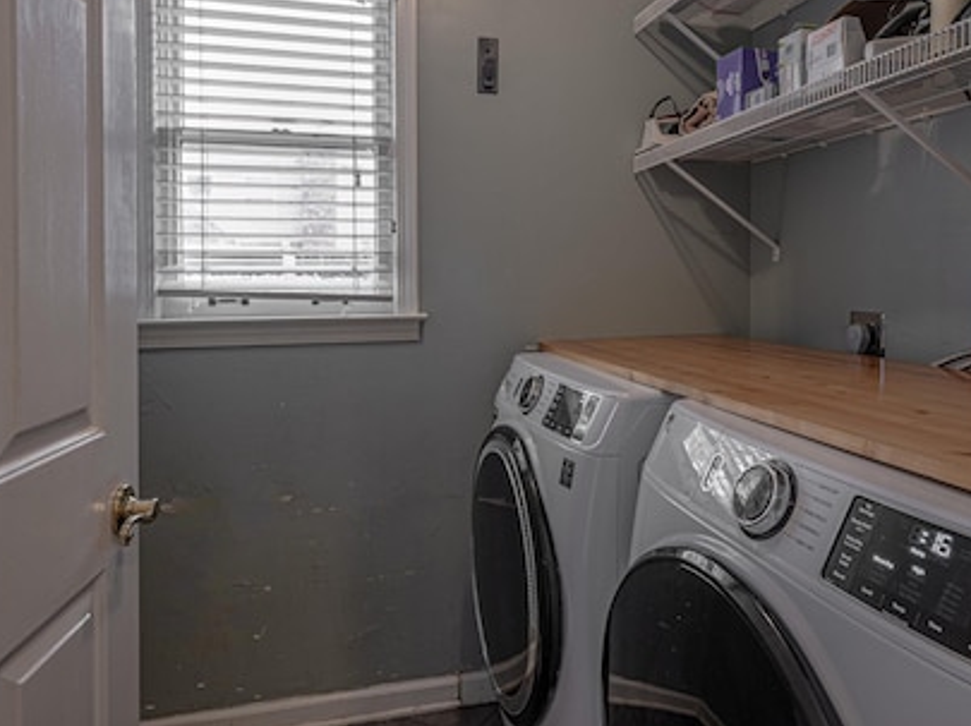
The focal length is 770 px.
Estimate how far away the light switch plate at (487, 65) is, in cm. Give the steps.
Edge pixels: (488, 36), (487, 95)
Real size ≈ 16.4 cm
Size in pixels = √((488 - 487)² + (95 - 36)²) = 59 px
Depth = focal length · real size / size in pixels = 770 · 16.4 / 59 = 214.0 cm
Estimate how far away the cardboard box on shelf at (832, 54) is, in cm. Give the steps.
Edge pixels: (805, 60), (865, 34)
Real size ≈ 12.2 cm
Size in pixels = √((865 - 805)² + (60 - 34)²) = 65 px
Depth = focal length · real size / size in pixels = 770 · 12.2 / 65 = 144.5 cm
